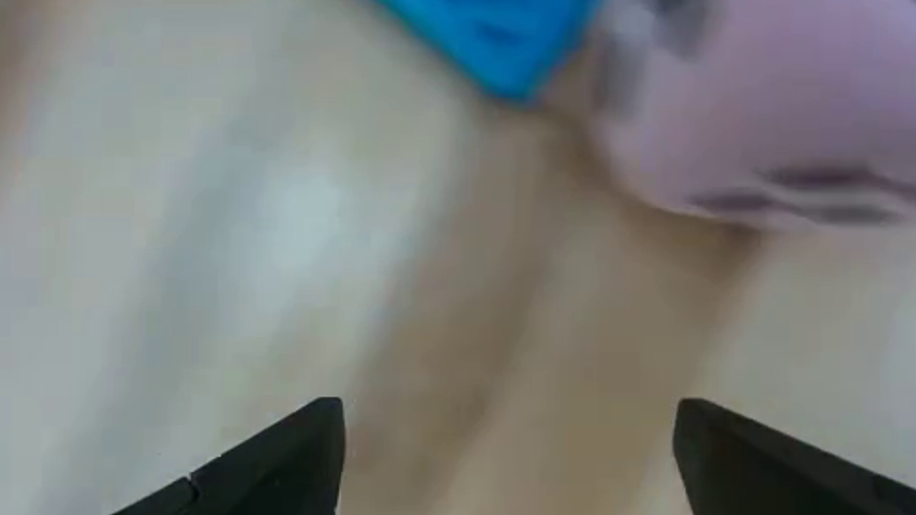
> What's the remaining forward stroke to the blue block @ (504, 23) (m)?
0.057
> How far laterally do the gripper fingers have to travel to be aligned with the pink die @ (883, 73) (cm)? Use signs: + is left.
-4.2
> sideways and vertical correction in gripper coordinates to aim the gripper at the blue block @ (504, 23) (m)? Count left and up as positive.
(0.001, 0.072)
